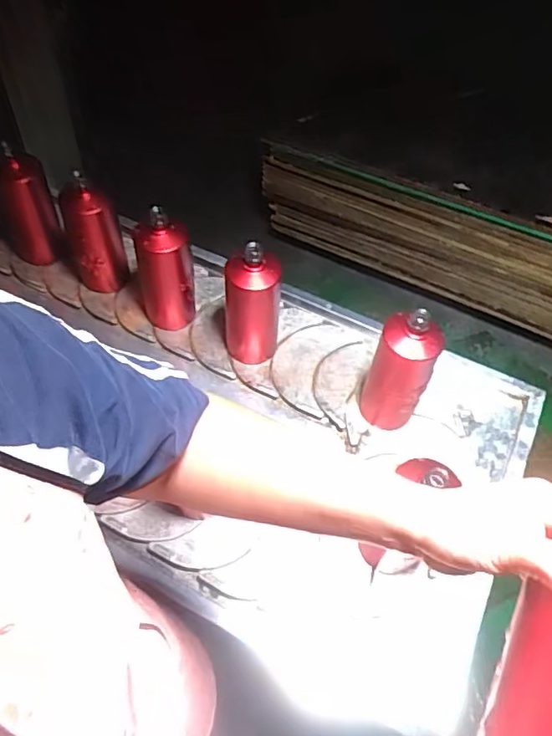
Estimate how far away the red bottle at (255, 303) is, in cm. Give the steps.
Opposite edges: (252, 241), (252, 365)
Actual size: about 19.1 cm
Size in pixels = 365 - 241 = 124 px
Focal length: about 580 px
Depth = focal length * actual size / size in pixels = 580 * 19.1 / 124 = 89.3 cm
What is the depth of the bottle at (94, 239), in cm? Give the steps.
Opposite edges: (77, 170), (107, 293)
Actual size: about 20.7 cm
Size in pixels = sqrt((107 - 77)^2 + (293 - 170)^2) = 127 px
Depth = focal length * actual size / size in pixels = 580 * 20.7 / 127 = 94.5 cm
